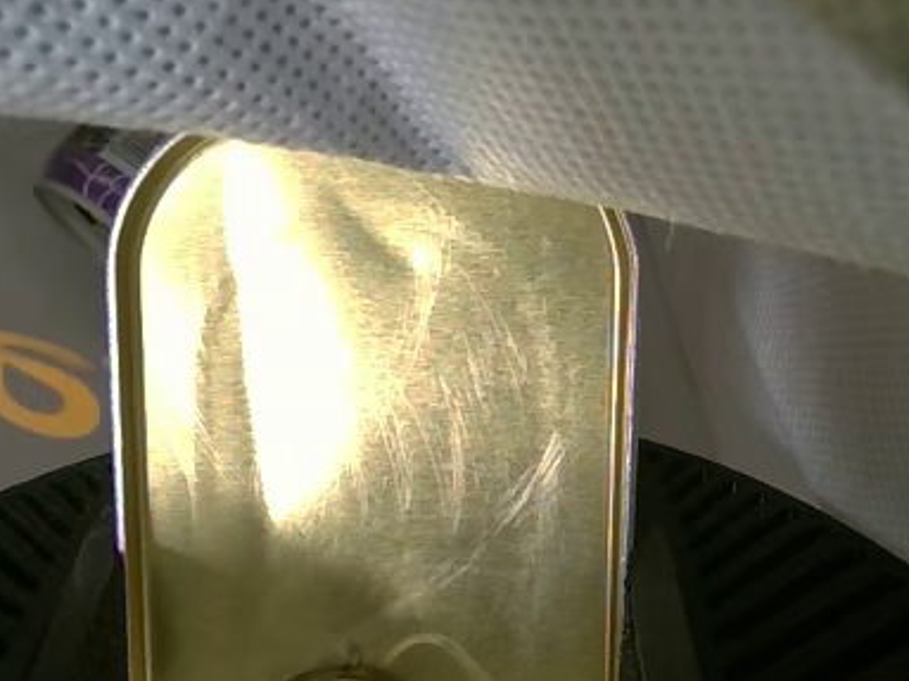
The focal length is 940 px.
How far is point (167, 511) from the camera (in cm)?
9.7
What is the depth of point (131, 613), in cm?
9.6
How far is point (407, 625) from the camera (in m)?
0.10
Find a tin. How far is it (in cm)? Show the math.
Location: (407, 546)
Edge pixels: (126, 556), (625, 556)
Apparent size = 625 - 126 = 499 px
Real size ≈ 5.2 cm
Distance = focal length × real size / apparent size = 940 × 5.2 / 499 = 9.8 cm
